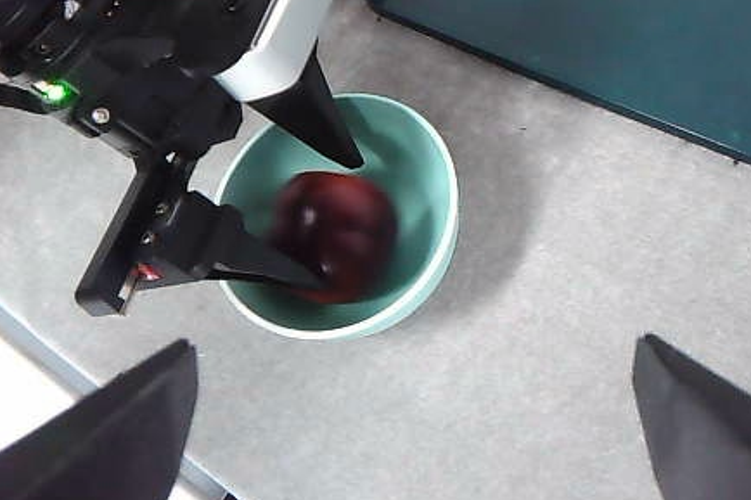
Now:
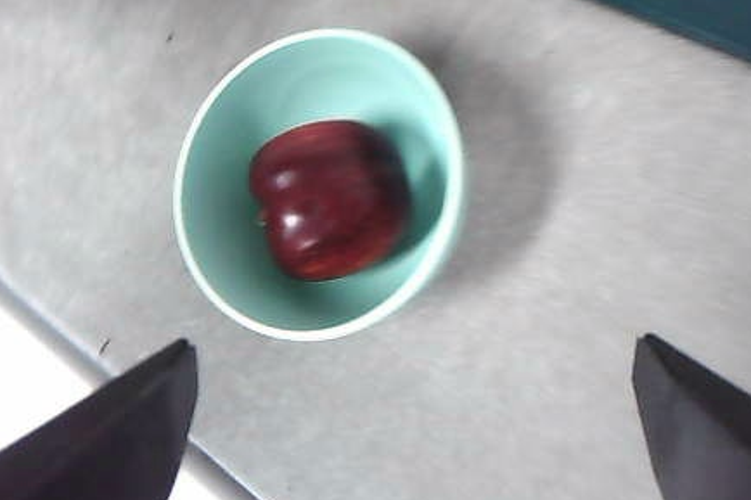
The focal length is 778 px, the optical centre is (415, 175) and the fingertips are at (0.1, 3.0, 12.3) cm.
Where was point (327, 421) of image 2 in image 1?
[325, 437]
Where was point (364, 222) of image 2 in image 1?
[368, 247]
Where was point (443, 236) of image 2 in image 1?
[435, 265]
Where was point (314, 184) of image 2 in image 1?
[326, 216]
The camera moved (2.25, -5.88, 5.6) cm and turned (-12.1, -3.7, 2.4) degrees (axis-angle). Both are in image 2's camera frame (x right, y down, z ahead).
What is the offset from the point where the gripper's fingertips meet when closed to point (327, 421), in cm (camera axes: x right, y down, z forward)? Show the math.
Match in image 1: (325, 437)
Lens distortion: small
Without the rotation = (325, 437) rotated by (12.1, 3.7, -2.4) degrees = (386, 265)
Shift in y = 265 - 421 = -156 px
Pixels from centre = 265 - 175 = 90 px
Depth = (focal length * move down - pixels from centre * move ahead) / shift = (778 * (-5.88) - 90 * 5.6) / (-156) = (-4574.64 - 504) / (-156) = -5078.64 / (-156) = 32.6 cm
Right of the camera = (x - centre x) * depth / focal length = (327 - 415) * 32.6 / 778 = -3.7 cm
Down from the camera = (y - centre y) * depth / focal length = (421 - 175) * 32.6 / 778 = 10.3 cm
Offset = (right, down, depth) - fingertips = (-3.7, 10.3, 32.6) - (0.1, 3.0, 12.3) = (-3.8, 7.3, 20.3) cm
Would closing now pinch that exact spot? no
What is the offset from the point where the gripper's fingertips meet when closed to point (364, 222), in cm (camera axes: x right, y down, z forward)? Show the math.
Match in image 1: (368, 247)
Lens distortion: small
Without the rotation = (368, 247) rotated by (12.1, 3.7, -2.4) degrees = (418, 83)
Shift in y = 83 - 222 = -139 px
Pixels from centre = 83 - 175 = -92 px
Depth = (focal length * move down - pixels from centre * move ahead) / shift = (778 * (-5.88) - (-92) * 5.6) / (-139) = (-4574.64 - (-515.2)) / (-139) = -4059.44 / (-139) = 29.2 cm
Right of the camera = (x - centre x) * depth / focal length = (364 - 415) * 29.2 / 778 = -1.9 cm
Down from the camera = (y - centre y) * depth / focal length = (222 - 175) * 29.2 / 778 = 1.8 cm
Offset = (right, down, depth) - fingertips = (-1.9, 1.8, 29.2) - (0.1, 3.0, 12.3) = (-2.0, -1.2, 16.9) cm
Would closing now pinch that exact spot? no
